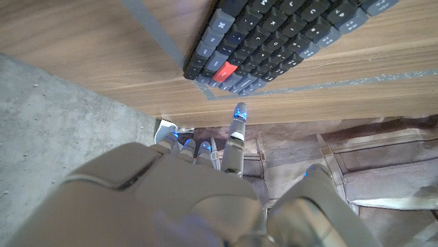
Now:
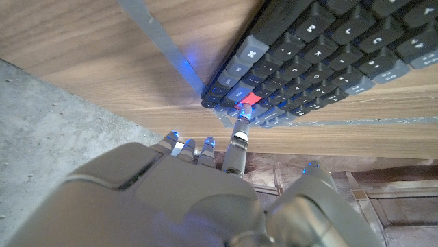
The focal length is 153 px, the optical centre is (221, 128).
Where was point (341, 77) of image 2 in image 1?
[294, 43]
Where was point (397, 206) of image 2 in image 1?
[353, 156]
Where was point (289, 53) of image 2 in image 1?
[251, 23]
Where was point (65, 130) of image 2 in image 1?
[51, 111]
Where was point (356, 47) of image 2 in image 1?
[300, 17]
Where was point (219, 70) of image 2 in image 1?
[196, 42]
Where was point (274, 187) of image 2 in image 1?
[256, 154]
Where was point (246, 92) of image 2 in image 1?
[222, 62]
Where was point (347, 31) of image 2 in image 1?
[290, 4]
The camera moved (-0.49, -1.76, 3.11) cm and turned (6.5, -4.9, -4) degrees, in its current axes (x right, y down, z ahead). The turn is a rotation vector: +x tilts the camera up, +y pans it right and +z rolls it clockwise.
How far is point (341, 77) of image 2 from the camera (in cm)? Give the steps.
Match in image 1: (294, 43)
Lens distortion: small, but non-square pixels can throw off triangulation
Depth: about 12.0 cm
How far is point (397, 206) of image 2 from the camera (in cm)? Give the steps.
Match in image 1: (353, 156)
Lens distortion: small, but non-square pixels can throw off triangulation
Depth: about 34.5 cm
